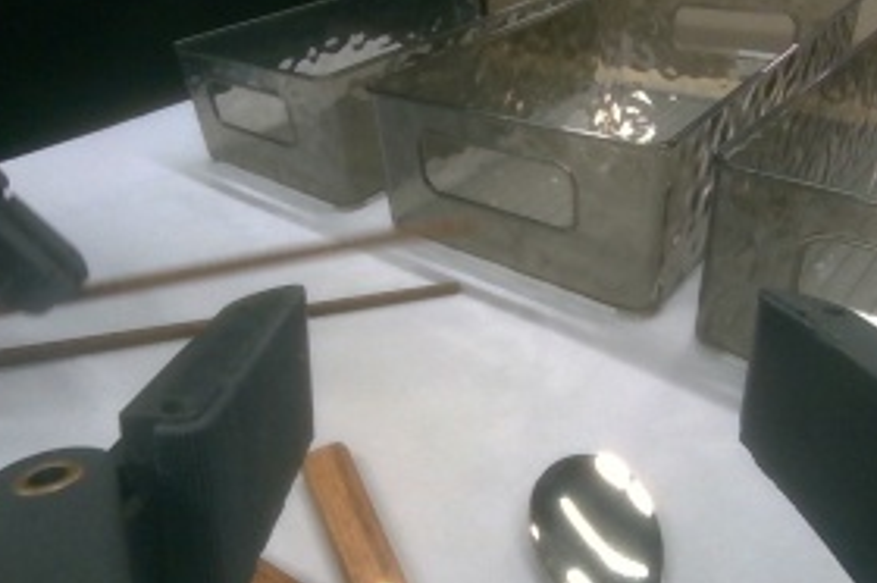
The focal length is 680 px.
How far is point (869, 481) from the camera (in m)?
0.074
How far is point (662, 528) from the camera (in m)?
0.201
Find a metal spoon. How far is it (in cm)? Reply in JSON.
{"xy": [593, 534], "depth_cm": 19.0}
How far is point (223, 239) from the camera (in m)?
0.369
